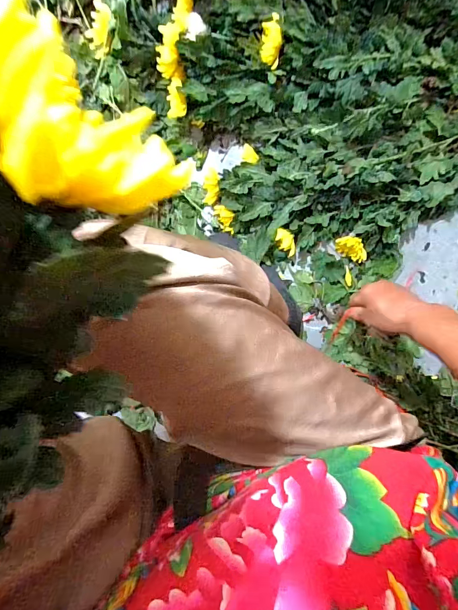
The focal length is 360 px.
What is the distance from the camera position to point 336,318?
2.350 feet

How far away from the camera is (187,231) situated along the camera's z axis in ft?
2.251

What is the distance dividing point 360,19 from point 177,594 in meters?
0.833

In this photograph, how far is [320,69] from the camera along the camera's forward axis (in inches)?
24.91

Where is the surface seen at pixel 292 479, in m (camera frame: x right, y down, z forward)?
(0.039, 0.106, 0.218)

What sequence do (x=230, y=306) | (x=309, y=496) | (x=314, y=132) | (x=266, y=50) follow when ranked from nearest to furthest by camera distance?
(x=309, y=496) → (x=230, y=306) → (x=266, y=50) → (x=314, y=132)

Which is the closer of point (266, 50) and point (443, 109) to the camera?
point (266, 50)

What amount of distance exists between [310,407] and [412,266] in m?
0.568

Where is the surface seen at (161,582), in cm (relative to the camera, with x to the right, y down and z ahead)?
(-4.2, 17.3, 22.2)

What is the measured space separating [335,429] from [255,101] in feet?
1.944

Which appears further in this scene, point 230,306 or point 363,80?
point 363,80

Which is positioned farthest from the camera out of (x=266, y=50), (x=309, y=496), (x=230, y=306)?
(x=266, y=50)

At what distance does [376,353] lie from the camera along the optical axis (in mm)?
720

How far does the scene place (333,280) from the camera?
72.2 centimetres

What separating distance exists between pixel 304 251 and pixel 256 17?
410 mm

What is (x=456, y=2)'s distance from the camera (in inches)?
25.34

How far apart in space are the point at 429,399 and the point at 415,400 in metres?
0.028

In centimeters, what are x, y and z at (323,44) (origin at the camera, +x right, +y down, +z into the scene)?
(16.6, -45.7, 62.4)

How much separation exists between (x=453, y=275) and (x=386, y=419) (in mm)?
547

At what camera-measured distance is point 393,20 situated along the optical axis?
637mm

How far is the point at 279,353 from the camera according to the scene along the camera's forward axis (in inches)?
11.96

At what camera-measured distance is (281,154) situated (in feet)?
2.254

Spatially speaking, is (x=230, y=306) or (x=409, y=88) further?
(x=409, y=88)
